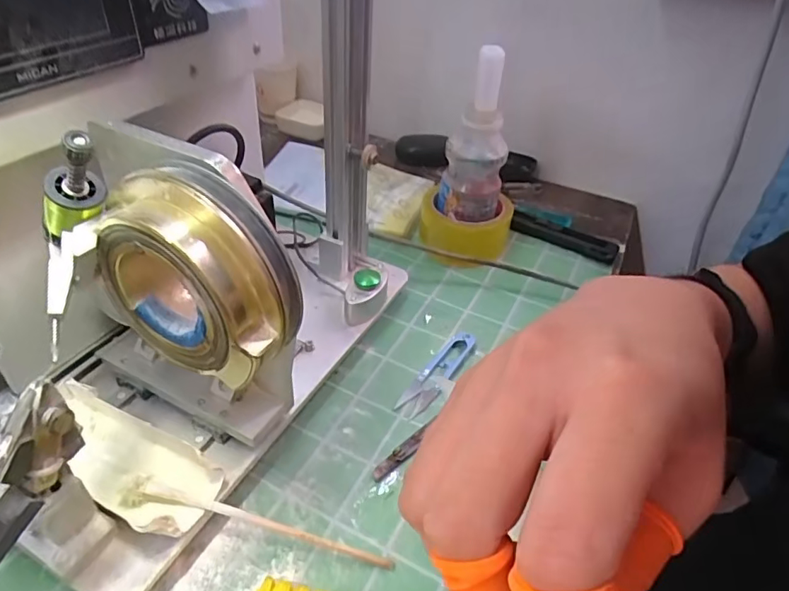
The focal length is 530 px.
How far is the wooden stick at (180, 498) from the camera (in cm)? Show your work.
Edge pixels: (138, 487), (392, 567)
Physical size ≈ 16.1 cm
Size in pixels = √((392 - 138)² + (567 - 487)²) = 266 px
Depth = focal length × physical size / size in pixels = 530 × 16.1 / 266 = 32.1 cm
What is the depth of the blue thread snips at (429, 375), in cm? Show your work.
Edge pixels: (471, 335), (403, 415)
Physical size ≈ 8.7 cm
Size in pixels = √((471 - 403)² + (415 - 335)²) = 105 px
Depth = focal length × physical size / size in pixels = 530 × 8.7 / 105 = 43.9 cm
